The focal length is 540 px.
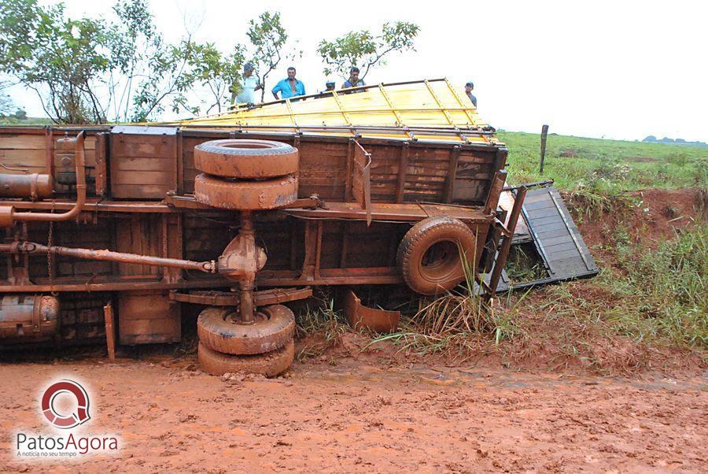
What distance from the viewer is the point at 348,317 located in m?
5.68

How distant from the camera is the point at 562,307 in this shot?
6551mm

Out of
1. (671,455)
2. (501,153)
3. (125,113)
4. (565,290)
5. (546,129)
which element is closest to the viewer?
(671,455)

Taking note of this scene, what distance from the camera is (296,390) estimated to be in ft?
14.3

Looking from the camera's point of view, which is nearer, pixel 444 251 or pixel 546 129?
pixel 444 251

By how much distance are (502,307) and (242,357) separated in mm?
3162

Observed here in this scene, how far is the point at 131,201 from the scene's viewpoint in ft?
16.2

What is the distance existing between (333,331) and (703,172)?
324 inches

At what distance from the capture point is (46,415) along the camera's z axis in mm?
3436

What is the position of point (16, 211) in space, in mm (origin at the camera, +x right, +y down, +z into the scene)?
(-2863, -217, 4555)

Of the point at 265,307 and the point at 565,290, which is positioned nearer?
the point at 265,307

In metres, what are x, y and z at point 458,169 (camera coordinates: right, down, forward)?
(1.11, -0.72, 5.71)

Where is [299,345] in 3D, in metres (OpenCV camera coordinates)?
(-0.55, 1.09, 5.42)

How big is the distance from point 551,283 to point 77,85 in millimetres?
7615

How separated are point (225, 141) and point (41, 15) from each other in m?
4.98

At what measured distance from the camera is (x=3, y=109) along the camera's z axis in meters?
9.19

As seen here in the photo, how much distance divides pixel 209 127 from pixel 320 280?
6.23 feet

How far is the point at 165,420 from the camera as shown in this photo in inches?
140

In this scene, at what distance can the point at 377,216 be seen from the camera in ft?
17.1

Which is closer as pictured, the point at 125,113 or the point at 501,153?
the point at 501,153

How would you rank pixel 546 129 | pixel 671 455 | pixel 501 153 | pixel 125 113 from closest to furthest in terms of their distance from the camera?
pixel 671 455 < pixel 501 153 < pixel 125 113 < pixel 546 129

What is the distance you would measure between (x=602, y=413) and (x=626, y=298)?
3.09m

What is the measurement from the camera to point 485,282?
631 cm
